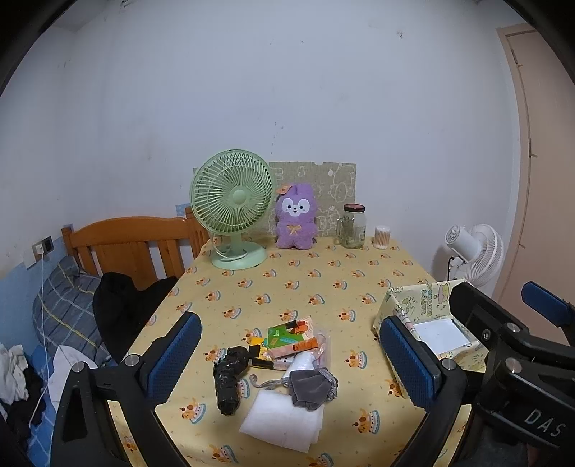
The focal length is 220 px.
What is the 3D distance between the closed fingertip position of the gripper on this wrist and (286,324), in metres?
0.215

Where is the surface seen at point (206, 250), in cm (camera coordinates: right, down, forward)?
(-29.5, -0.3, 74.1)

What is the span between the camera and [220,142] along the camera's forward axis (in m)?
0.695

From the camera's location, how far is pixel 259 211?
56.8 cm

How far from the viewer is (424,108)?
0.630m

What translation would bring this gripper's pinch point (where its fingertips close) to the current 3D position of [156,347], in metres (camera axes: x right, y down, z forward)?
(-0.056, 0.006, -0.056)

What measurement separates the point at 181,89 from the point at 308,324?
0.889 metres

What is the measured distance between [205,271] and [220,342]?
29.0 cm

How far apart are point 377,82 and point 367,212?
1.718ft

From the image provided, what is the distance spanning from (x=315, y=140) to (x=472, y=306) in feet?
2.461

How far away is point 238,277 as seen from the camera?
57.4cm

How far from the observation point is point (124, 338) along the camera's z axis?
0.602m

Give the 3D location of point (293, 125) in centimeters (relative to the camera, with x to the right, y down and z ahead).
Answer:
(1.2, -43.8, 68.0)

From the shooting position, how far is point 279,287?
530mm

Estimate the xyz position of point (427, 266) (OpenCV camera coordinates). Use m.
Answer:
(0.655, 0.073, 0.909)

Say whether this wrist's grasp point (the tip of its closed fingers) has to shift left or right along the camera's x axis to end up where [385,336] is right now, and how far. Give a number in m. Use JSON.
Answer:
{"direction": "right", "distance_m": 0.050}

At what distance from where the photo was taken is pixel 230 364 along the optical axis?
0.882 ft

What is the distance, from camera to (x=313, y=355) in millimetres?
289

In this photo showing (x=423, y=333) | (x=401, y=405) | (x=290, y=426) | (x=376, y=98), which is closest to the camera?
(x=290, y=426)

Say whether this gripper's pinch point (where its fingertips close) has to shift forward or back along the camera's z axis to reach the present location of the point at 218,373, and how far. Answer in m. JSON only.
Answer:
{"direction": "forward", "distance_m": 0.121}

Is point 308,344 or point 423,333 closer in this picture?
point 308,344

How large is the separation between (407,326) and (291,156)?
0.657m

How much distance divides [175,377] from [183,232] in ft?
2.673

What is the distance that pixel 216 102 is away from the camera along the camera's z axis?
2.073 feet

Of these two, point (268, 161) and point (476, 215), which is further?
point (476, 215)

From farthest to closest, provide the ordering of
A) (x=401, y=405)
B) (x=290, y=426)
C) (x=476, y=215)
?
(x=476, y=215) → (x=401, y=405) → (x=290, y=426)

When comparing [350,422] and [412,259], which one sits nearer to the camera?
[350,422]
